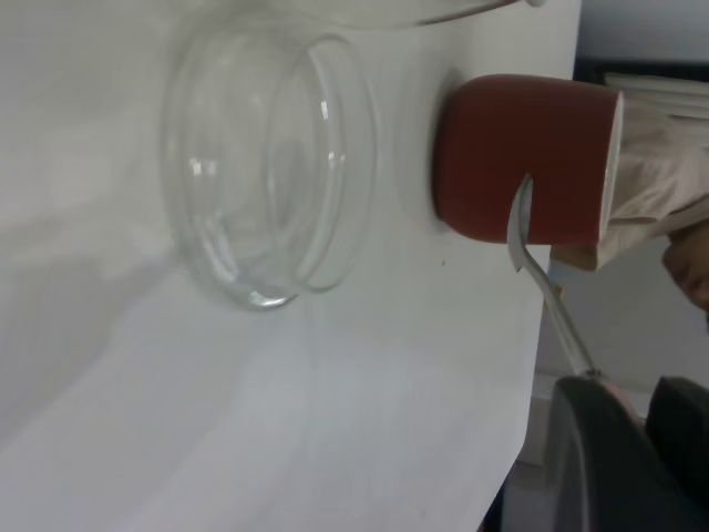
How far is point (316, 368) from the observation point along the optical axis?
10.90 inches

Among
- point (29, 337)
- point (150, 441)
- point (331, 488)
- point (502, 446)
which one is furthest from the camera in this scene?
point (502, 446)

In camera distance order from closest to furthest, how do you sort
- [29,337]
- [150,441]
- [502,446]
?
[29,337], [150,441], [502,446]

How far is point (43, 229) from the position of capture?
0.471 ft

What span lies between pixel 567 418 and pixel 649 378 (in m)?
1.629

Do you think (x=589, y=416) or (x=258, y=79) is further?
(x=258, y=79)

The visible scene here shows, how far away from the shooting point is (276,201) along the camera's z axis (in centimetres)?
22.6

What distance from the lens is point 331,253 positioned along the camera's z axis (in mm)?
273

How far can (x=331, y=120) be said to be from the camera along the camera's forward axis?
25.5 cm

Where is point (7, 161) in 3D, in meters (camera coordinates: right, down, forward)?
(-0.069, -0.022, 0.133)

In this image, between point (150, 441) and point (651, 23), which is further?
point (651, 23)

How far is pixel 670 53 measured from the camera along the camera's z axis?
4.148 ft

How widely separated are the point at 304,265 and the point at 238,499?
0.280 ft

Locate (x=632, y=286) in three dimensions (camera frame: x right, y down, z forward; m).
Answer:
(0.618, 0.028, 1.565)

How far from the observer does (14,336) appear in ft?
0.462

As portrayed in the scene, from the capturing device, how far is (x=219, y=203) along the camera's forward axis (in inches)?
7.77

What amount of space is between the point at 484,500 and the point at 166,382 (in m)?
0.588

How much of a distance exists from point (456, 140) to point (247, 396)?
0.622 ft

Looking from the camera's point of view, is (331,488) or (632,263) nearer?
(331,488)

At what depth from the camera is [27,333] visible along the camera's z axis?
0.143m

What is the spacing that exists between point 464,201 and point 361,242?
0.281ft

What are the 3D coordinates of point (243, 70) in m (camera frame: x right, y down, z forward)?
(-0.035, -0.060, 0.199)

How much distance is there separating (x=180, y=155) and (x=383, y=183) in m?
0.147
